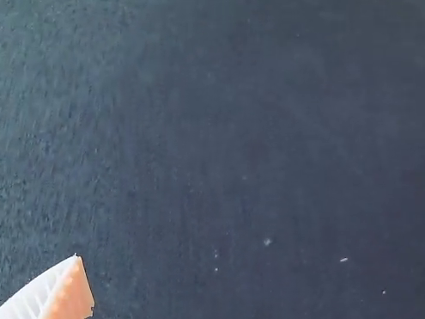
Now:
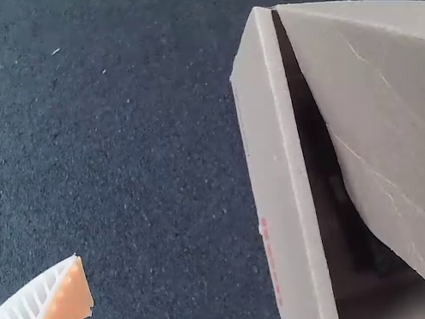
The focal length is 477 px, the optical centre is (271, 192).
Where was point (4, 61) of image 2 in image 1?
[290, 250]
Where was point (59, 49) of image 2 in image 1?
[346, 259]
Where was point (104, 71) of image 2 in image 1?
[382, 293]
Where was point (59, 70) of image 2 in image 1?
[343, 279]
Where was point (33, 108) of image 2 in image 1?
[314, 306]
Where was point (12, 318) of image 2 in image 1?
on the gripper
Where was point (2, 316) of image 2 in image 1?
on the gripper
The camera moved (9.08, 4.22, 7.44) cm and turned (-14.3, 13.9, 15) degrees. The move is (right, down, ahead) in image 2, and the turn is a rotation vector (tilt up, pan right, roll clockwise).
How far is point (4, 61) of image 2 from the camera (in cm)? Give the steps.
Same point in image 1: (290, 250)
Lens distortion: too large to triangulate
Depth ≈ 21.8 cm
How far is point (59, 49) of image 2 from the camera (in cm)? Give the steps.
Same point in image 1: (346, 259)
Lens distortion: too large to triangulate
Depth ≈ 22.5 cm
